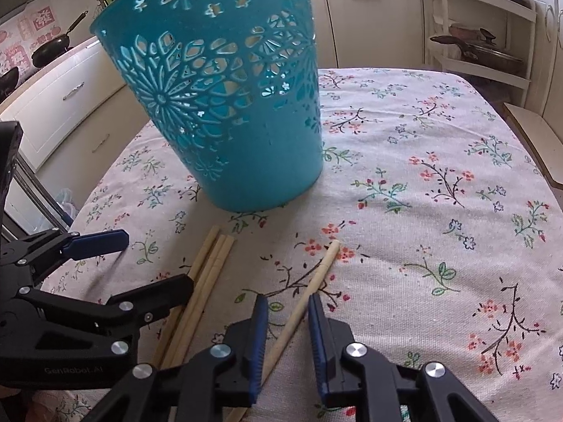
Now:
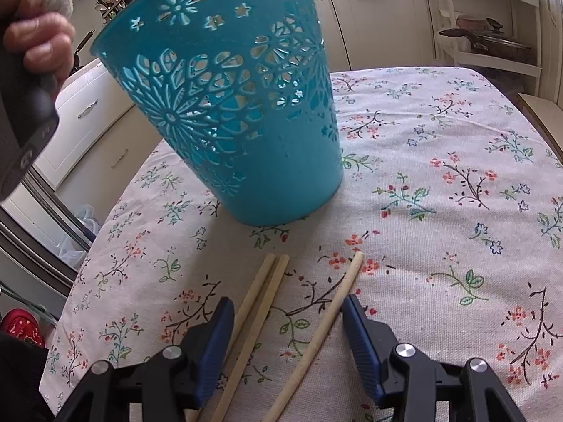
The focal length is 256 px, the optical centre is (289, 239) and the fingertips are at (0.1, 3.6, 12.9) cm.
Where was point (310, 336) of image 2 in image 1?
[284, 319]
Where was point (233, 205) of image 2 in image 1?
[214, 191]
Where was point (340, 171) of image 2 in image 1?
[320, 163]
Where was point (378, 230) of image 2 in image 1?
[354, 220]
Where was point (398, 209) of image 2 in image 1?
[374, 201]
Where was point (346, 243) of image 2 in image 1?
[323, 231]
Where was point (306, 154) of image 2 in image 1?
[290, 143]
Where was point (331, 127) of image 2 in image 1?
[315, 119]
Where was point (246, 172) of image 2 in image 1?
[230, 157]
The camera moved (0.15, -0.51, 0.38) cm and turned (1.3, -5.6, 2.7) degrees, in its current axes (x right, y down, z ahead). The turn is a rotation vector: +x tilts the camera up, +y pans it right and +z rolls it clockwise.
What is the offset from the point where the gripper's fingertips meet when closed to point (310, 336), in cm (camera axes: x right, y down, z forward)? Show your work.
Same point in image 1: (284, 319)
Lens distortion: too large to triangulate
Depth ≈ 12.2 cm
Right of the camera ≈ 1.0 cm
Down from the camera ≈ 4.9 cm
From the fingertips = (right, down, depth) − fingertips = (1.0, 4.9, 12.2) − (0.1, 3.6, 12.9) = (0.9, 1.3, -0.7) cm
If I closed now, would that point be between the fingertips? yes
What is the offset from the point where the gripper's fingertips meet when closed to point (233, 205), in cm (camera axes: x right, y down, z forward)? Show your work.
Same point in image 1: (214, 191)
Lens distortion: small
Corrected for the turn = (214, 191) rotated by (-1.3, 5.6, -2.7) degrees = (239, 201)
Parallax in x = 239 − 233 = 6 px, too small to triangulate
Depth ≈ 16.6 cm
Right of the camera = (x − centre x) × depth / focal length = (233 − 289) × 16.6 / 256 = -3.6 cm
Down from the camera = (y − centre y) × depth / focal length = (205 − 239) × 16.6 / 256 = -2.2 cm
From the fingertips = (right, down, depth) − fingertips = (-3.6, -2.2, 16.6) − (0.1, 3.6, 12.9) = (-3.7, -5.8, 3.7) cm
If I closed now, would that point be between the fingertips? no
